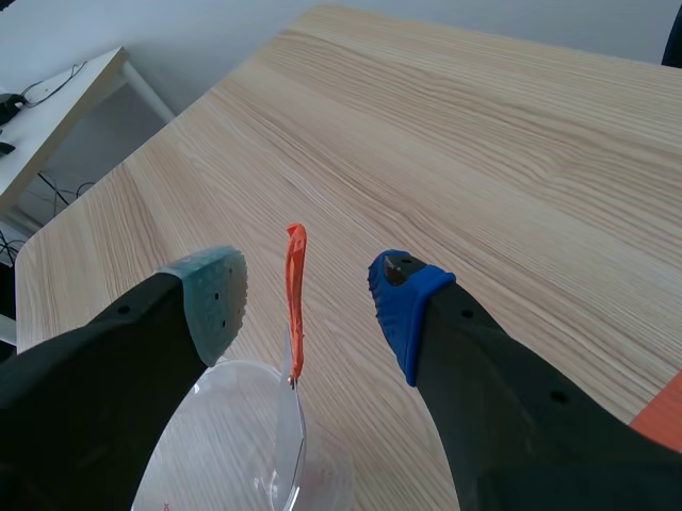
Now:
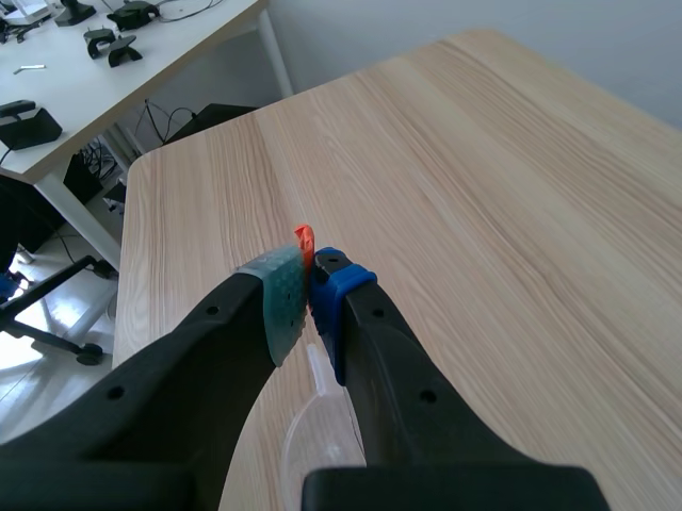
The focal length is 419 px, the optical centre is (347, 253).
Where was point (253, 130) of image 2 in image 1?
[125, 178]
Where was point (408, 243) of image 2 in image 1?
[278, 231]
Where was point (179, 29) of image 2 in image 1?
[46, 108]
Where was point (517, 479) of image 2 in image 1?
on the gripper
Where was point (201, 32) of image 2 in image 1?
[67, 103]
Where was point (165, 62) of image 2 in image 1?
[37, 144]
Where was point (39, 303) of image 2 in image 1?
hidden
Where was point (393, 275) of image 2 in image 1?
[268, 266]
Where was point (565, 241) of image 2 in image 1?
[419, 174]
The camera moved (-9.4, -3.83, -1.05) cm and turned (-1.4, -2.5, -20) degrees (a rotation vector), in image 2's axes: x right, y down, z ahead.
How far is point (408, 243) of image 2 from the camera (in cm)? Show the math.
In image 1: (278, 231)
Lens distortion: small
Without the rotation = (278, 231) rotated by (1.4, 2.5, 20) degrees = (310, 202)
Disparity in x = 310 - 408 = -98 px
Pixels from centre = 310 - 347 = -37 px
Depth = (focal length × move right - pixels from centre × move ahead) / disparity = (419 × (-9.4) - (-37) × (-1.05)) / (-98) = (-3938.6 - 38.85) / (-98) = -3977.45 / (-98) = 40.6 cm
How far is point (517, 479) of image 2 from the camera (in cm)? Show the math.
In image 1: it moves with the camera, so can't triangulate
Estimated depth ≈ 4.5 cm
